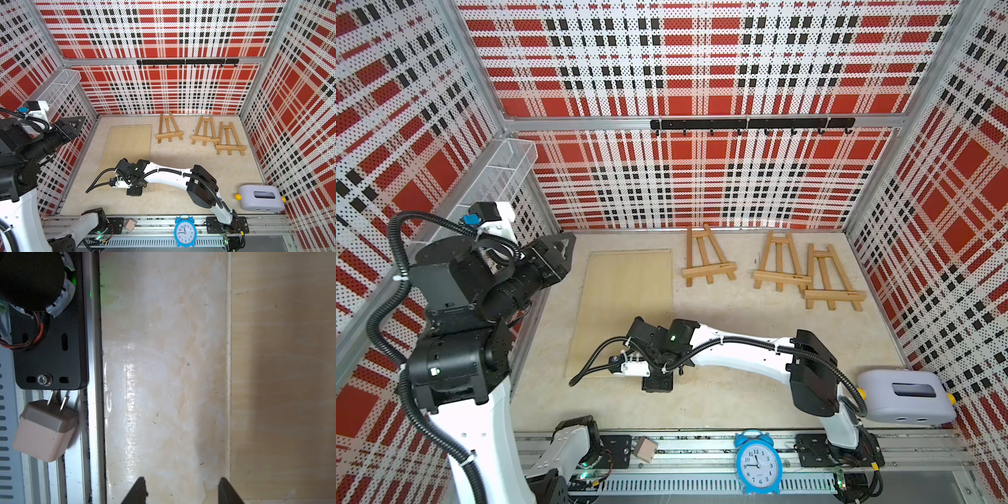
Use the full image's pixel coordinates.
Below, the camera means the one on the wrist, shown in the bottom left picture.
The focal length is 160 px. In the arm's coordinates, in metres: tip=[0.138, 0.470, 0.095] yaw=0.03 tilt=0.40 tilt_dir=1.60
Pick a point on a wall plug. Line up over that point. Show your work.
Wall plug: at (44, 434)
Spot straight below the gripper: (179, 439)
Error right in the image ~ -0.130 m
Error up in the image ~ 0.012 m
Image right, in the arm's axes = (cos(yaw), sin(yaw)) = (cos(0.03), sin(0.03)) = (1.000, 0.030)
Image up, in the arm's axes = (-sin(yaw), cos(yaw)) = (-0.030, 1.000)
Move = error right * image right + error up * image up = -0.130 * (1.000, 0.030) + 0.012 * (-0.030, 1.000) = (-0.130, 0.008) m
New position = tip + move = (0.138, 0.470) + (-0.130, 0.008) = (0.008, 0.478) m
Distance to move = sqrt((-0.130)**2 + 0.008**2) = 0.130 m
Lined up before moving (within 0.02 m)? 0.130 >= 0.02, so no
